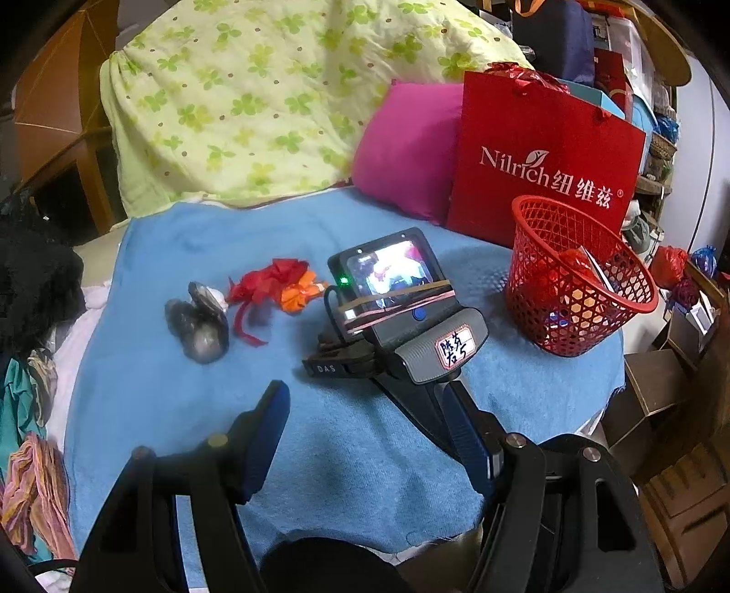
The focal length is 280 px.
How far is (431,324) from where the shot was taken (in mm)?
216

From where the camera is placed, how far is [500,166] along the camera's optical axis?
0.38 m

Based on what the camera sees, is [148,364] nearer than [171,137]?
Yes

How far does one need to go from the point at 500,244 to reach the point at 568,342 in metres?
0.27

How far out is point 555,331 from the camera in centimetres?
27.7

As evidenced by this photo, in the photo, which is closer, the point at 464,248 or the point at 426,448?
the point at 426,448

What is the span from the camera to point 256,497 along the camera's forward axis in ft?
0.64

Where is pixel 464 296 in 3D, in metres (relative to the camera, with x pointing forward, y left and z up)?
(0.379, -0.142, 0.024)

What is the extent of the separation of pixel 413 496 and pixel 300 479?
9.8cm

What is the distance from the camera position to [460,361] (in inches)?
7.83

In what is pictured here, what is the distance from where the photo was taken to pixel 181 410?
25.5cm

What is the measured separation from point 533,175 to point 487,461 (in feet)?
1.47

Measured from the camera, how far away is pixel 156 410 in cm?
25.1

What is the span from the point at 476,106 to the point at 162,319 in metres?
0.61

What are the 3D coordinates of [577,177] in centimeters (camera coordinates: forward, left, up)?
(30.6, -33.5, 21.4)

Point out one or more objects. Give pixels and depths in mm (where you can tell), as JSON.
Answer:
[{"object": "pink pillow", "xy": [406, 146], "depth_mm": 514}, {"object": "red basket", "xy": [589, 256]}, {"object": "green quilt", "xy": [283, 96], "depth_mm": 743}, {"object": "red bag", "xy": [548, 164], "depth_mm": 319}]

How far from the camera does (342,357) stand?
235 mm

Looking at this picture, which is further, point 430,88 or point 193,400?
point 430,88
